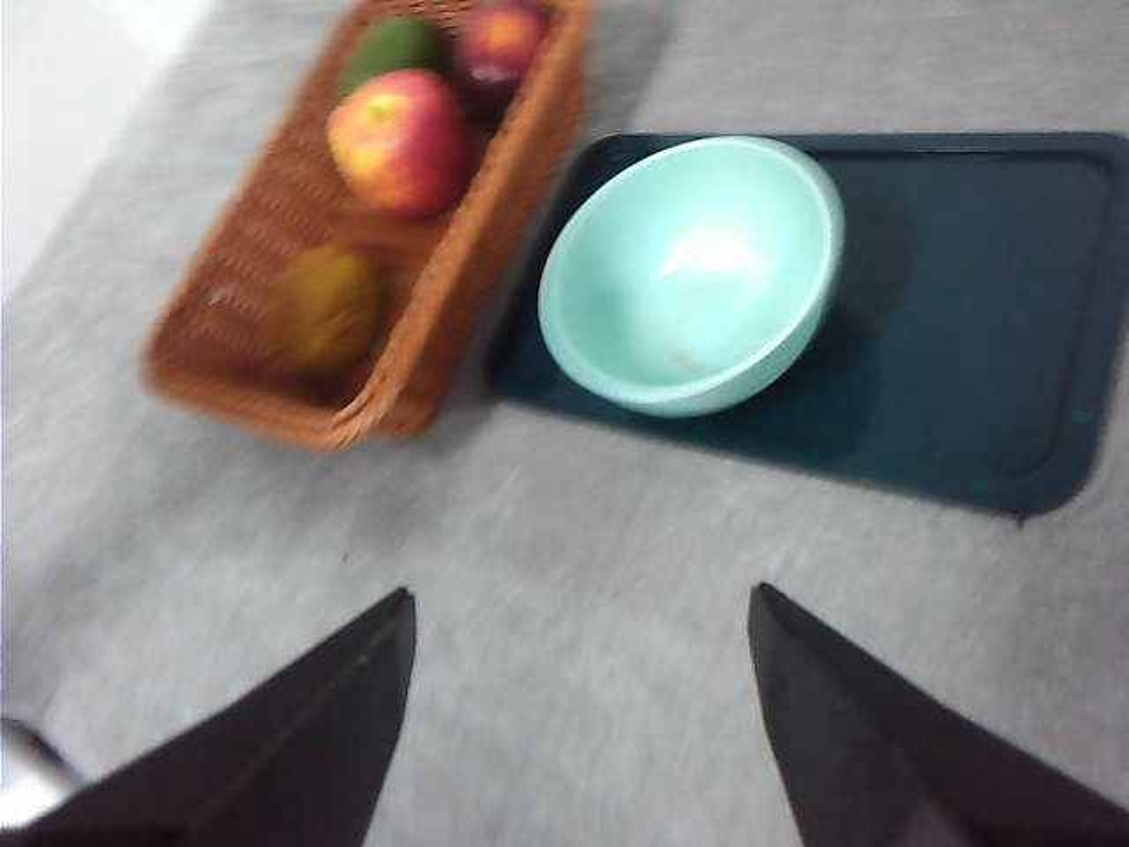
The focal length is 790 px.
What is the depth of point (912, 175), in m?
0.351
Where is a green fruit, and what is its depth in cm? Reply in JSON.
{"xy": [392, 43], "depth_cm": 46.0}
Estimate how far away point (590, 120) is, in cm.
46.1
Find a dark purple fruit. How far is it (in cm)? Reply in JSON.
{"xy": [503, 39], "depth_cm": 41.6}
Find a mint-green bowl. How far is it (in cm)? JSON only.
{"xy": [692, 272], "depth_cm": 37.5}
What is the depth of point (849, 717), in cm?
8.5
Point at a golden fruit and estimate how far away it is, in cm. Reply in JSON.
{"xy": [330, 306], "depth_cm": 42.8}
